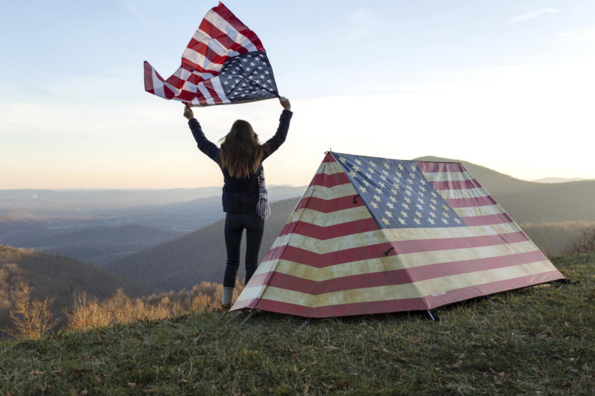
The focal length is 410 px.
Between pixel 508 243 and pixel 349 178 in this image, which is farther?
pixel 508 243

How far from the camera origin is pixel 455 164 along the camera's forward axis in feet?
23.4

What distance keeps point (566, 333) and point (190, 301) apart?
77.3 meters

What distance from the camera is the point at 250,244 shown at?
525 cm

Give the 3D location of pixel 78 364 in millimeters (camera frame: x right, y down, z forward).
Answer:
(-1941, 1478, 3600)

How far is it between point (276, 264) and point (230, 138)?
1.63 m

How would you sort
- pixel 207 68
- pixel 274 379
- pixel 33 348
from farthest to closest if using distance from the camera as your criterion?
pixel 207 68, pixel 33 348, pixel 274 379

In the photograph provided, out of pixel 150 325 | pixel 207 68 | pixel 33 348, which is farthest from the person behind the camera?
pixel 207 68

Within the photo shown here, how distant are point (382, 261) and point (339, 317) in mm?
819

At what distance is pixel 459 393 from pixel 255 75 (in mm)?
4577

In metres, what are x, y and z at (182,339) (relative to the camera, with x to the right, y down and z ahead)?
(-1.18, 1.46, 4.17)

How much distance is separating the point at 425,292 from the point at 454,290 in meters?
0.56

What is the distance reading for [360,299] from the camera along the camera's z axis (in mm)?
4613

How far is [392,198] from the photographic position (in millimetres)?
5570

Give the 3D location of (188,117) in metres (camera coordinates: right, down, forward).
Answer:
(-1.45, -1.08, 5.41)

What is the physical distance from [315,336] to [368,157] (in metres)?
2.96

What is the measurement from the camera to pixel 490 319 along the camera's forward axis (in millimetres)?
4441

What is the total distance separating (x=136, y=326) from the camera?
15.9ft

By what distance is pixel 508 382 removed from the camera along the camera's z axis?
3008mm

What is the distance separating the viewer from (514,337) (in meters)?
3.83

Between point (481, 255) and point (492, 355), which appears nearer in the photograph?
point (492, 355)

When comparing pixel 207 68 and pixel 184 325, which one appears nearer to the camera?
pixel 184 325

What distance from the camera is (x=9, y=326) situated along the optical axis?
64.0 metres
